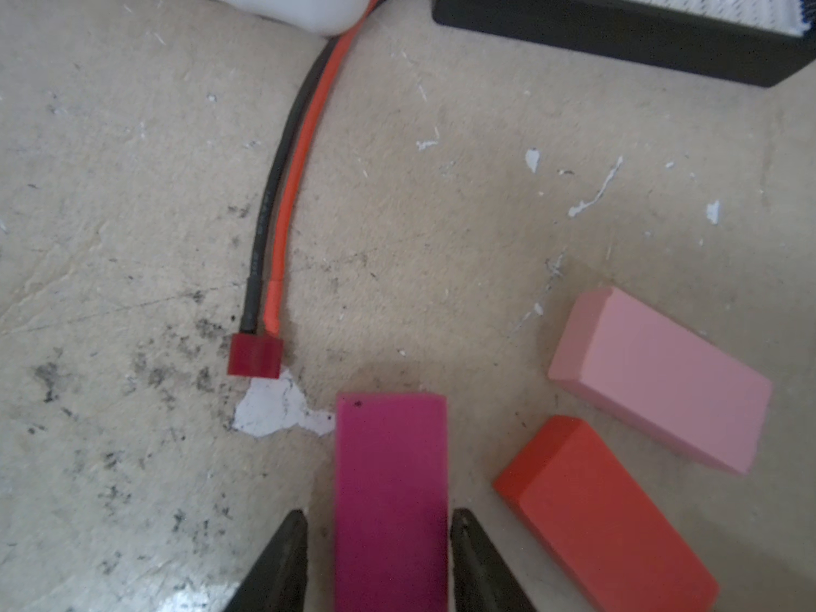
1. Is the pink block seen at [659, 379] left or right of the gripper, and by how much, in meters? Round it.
right: 0.08m
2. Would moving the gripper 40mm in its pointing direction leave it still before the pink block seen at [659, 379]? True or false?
false
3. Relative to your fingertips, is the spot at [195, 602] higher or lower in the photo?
lower
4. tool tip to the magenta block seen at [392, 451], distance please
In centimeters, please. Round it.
approximately 2cm
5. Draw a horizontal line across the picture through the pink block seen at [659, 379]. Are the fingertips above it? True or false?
false
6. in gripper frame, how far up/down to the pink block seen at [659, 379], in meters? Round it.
up: 0.03m
